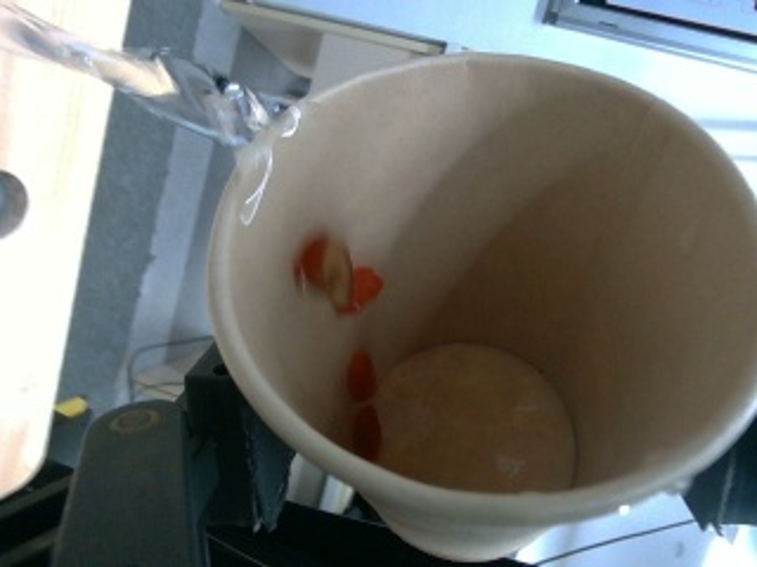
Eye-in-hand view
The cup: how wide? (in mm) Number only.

74

